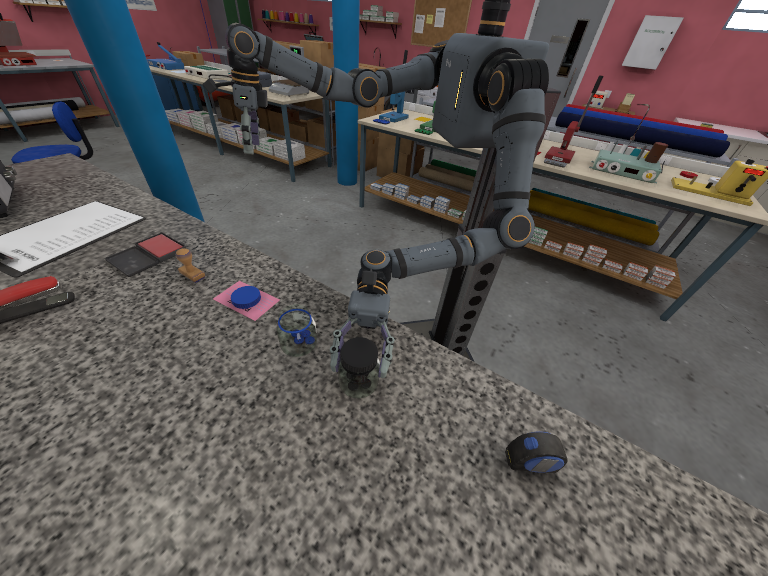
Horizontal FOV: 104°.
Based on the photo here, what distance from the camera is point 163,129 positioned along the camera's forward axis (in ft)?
6.082

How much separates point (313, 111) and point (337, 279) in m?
2.818

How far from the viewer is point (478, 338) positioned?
2.030 m

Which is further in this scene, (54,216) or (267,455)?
(54,216)

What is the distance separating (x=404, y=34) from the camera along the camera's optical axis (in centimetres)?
490.2

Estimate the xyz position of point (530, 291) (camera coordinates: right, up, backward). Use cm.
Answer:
(118.3, -2.8, -244.1)

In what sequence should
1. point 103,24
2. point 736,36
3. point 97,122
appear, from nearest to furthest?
point 103,24 → point 736,36 → point 97,122

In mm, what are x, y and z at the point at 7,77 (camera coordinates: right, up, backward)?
(-5210, 2913, -4183)

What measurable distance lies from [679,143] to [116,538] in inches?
141.07

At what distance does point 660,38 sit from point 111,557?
5581 mm

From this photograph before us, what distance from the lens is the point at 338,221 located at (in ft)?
10.045

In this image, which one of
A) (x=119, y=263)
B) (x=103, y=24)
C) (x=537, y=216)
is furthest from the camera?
(x=537, y=216)

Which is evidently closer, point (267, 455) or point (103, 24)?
point (267, 455)

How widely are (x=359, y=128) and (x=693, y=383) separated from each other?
3.912 meters

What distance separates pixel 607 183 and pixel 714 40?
10.576ft

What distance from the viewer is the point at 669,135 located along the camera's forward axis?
2363mm

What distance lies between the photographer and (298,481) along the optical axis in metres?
0.429

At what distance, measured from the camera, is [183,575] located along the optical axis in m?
0.351

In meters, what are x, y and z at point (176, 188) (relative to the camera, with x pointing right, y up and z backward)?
(-1.406, 0.674, -2.049)

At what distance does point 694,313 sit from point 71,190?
3.787 m

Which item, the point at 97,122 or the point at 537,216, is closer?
the point at 537,216

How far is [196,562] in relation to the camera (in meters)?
0.359

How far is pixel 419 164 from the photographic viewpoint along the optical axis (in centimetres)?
392.0
